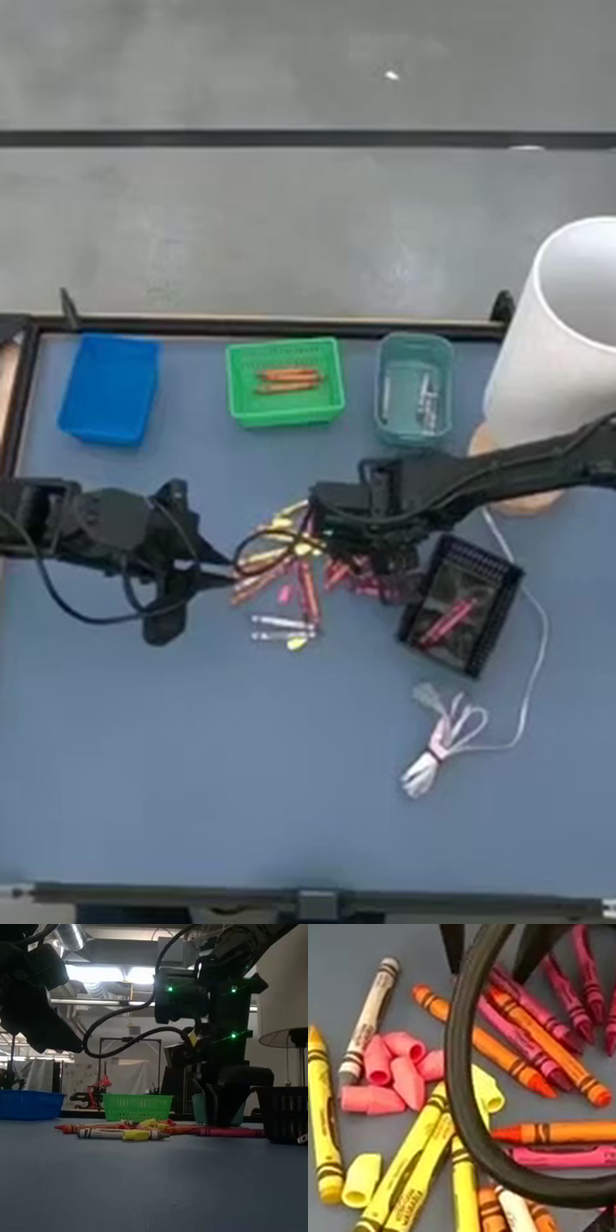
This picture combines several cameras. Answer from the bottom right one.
* **depth gap the spot at (369, 1007) vs the crayons at (467, 1214) (mm):** 74
* **the spot at (589, 940) depth (mm):** 322
* **closer: the spot at (534, 1224) or the spot at (501, 1058):** spot at (534, 1224)
* **closer to viewer the spot at (524, 985) vs the spot at (430, 1131):** spot at (430, 1131)
* **distance from the spot at (534, 1224) to the crayons at (467, 1214) (mm):** 25
* **the spot at (582, 1053) depth value (mm):** 264
* **measured distance the spot at (582, 1053) to the spot at (524, 985) (mm):** 53
